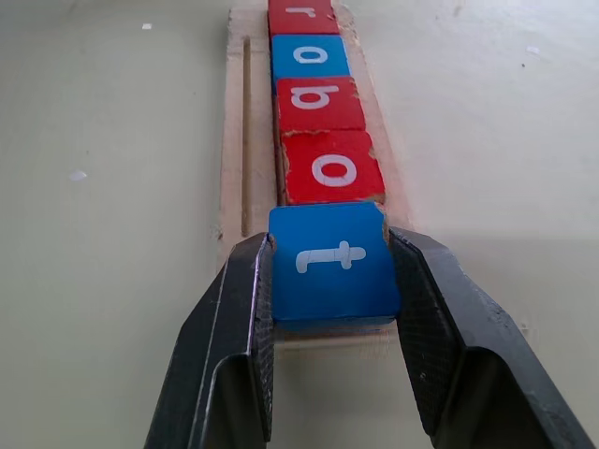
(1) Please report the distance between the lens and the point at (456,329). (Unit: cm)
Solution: 6.0 cm
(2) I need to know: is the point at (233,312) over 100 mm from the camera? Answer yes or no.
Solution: no
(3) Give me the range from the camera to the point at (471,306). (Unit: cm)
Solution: 6.3 cm
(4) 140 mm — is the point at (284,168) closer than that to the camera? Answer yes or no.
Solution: yes
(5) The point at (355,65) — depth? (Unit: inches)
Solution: 6.4 in
